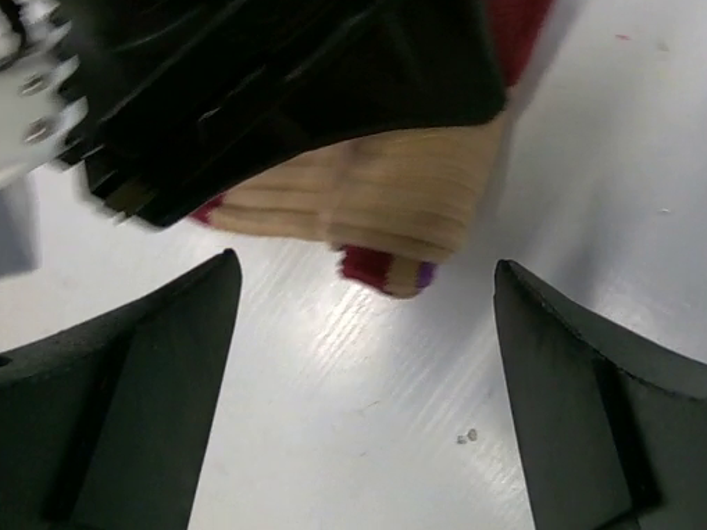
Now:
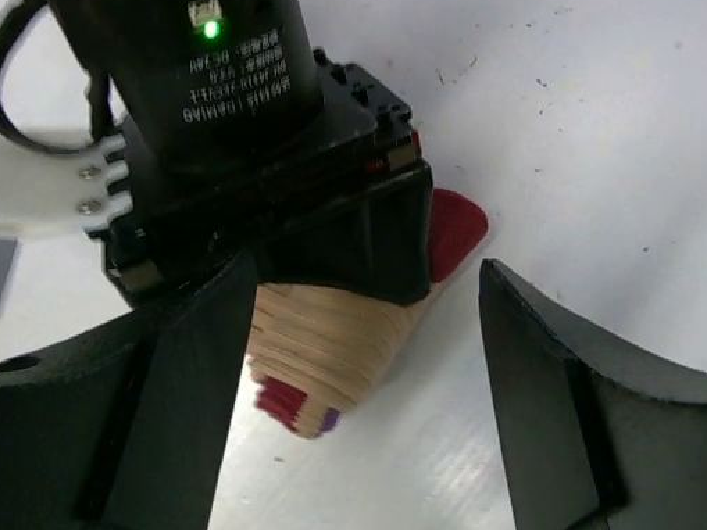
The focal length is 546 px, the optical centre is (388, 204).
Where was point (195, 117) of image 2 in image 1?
moved
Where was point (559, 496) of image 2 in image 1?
on the gripper
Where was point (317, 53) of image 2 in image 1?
out of view
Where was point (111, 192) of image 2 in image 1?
moved
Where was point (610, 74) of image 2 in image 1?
out of view
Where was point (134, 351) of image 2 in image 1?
on the gripper
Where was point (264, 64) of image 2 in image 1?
moved
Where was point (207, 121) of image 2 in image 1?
moved
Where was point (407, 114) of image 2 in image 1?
out of view
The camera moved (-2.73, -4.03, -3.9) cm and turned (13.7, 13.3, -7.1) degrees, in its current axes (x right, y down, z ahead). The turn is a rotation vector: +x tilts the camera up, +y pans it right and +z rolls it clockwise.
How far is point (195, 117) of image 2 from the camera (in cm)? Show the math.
Match in image 1: it moved, so can't triangulate
Estimated depth ≈ 14.2 cm
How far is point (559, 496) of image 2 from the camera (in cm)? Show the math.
Match in image 1: it moves with the camera, so can't triangulate
Estimated depth ≈ 8.0 cm
